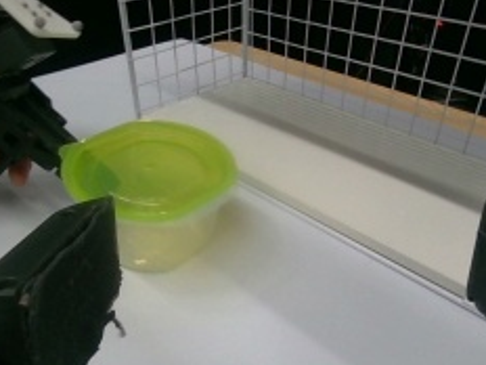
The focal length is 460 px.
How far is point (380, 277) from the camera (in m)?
0.295
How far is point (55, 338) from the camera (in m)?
0.069
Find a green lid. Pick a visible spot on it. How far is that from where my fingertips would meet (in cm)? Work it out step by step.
Where the fingertips would meet: pixel (284, 229), depth ≈ 11.2 cm
Green lid: pixel (151, 162), depth ≈ 32.9 cm
Ahead = object depth − fingertip depth = 32.9 − 11.2 = 21.7 cm
Right of the fingertips ≈ -7.9 cm
Down from the fingertips ≈ -3.6 cm
Straight-line distance = √(ahead² + right² + down²) = √(21.7² + (-7.9)² + (-3.6)²) = 23.4 cm
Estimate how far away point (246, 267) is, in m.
0.302
